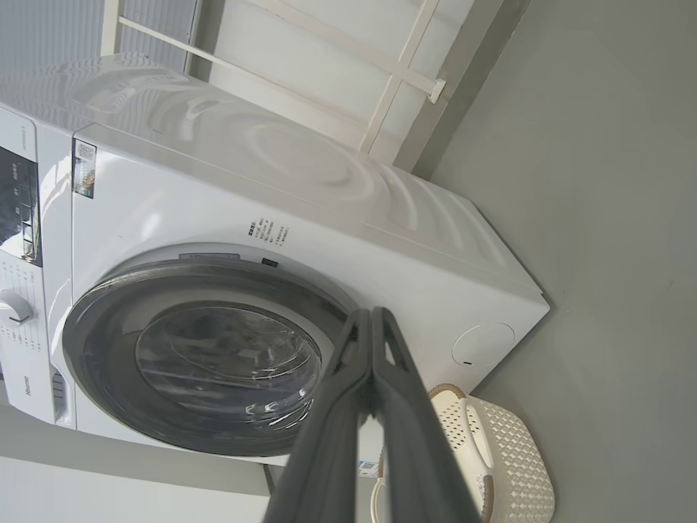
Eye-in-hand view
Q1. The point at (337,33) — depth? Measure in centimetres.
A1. Roughly 100.4 cm.

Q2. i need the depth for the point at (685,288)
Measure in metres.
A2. It's roughly 0.382 m from the lens.

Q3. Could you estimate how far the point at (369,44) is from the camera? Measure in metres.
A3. Roughly 1.036 m.

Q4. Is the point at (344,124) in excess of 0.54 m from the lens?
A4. yes

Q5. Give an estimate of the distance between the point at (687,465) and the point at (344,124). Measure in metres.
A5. Around 1.106 m, point to point.

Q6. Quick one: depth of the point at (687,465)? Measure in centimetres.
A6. That's 33.3 cm.

